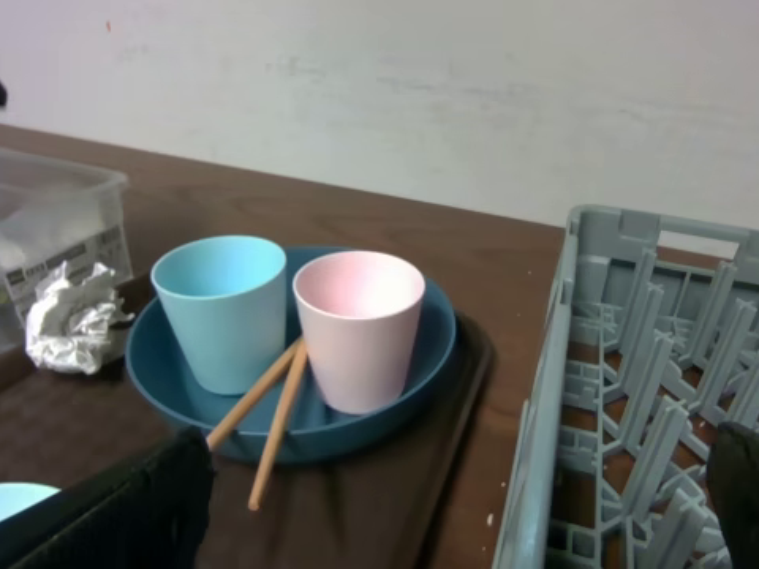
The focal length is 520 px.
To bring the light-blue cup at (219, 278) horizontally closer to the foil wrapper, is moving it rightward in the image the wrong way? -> yes
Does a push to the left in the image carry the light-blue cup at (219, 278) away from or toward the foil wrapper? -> toward
